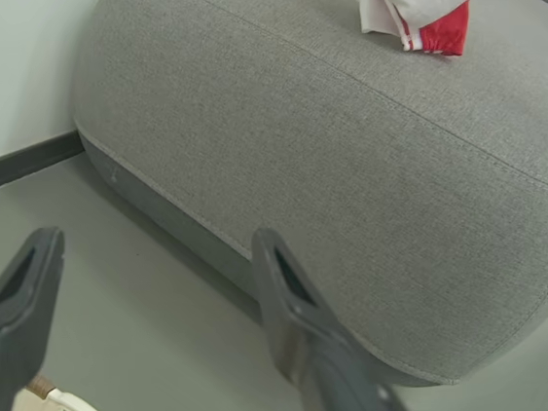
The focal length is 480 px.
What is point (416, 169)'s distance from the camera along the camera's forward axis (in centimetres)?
42.4

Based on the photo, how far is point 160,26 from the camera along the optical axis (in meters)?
0.47

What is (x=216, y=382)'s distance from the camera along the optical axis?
510 millimetres

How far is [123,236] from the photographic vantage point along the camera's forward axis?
60.3cm

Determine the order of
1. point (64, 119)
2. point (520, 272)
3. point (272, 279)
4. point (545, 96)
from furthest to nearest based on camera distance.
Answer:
point (64, 119), point (545, 96), point (520, 272), point (272, 279)

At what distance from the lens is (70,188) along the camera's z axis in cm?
62.5

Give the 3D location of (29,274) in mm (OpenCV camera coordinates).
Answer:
(-46, 13, 82)

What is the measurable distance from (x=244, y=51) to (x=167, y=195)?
17.9 cm

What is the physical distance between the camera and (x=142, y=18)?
47.4 cm

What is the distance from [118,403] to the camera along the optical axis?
43.9cm

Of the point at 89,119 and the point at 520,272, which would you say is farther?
the point at 89,119

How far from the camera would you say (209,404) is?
0.49 m

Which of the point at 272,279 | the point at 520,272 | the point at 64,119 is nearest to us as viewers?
the point at 272,279

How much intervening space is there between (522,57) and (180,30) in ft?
1.20

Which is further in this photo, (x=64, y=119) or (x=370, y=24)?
(x=64, y=119)

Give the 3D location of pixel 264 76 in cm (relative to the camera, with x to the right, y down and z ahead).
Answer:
(-1.0, -11.8, 44.7)

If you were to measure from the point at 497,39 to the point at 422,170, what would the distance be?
0.846 feet

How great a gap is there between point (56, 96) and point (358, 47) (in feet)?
1.25

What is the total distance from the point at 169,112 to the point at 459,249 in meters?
0.29

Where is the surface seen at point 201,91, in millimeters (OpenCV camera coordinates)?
(-70, -113, 466)

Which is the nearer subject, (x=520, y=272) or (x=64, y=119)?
(x=520, y=272)

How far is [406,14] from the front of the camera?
43.5cm

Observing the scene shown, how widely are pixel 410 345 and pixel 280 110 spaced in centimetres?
25.0
